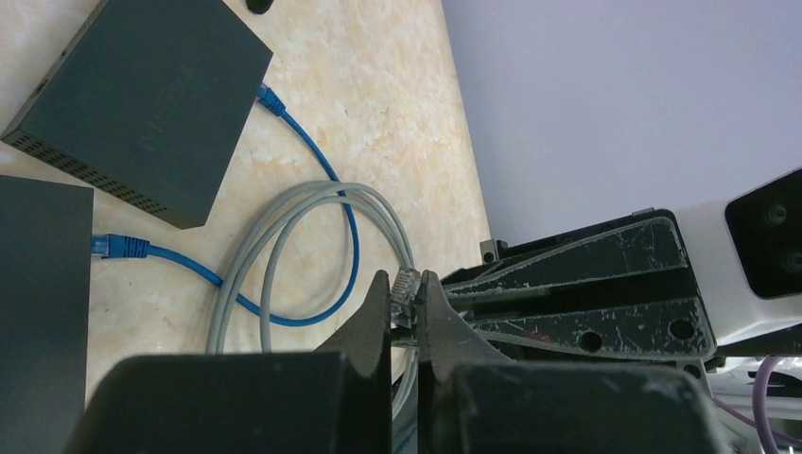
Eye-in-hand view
**gripper has to go left to reach the dark switch?**
yep

**Along the tool's pointing axis, how far past the tip is the dark switch, in cm?**
~12.9 cm

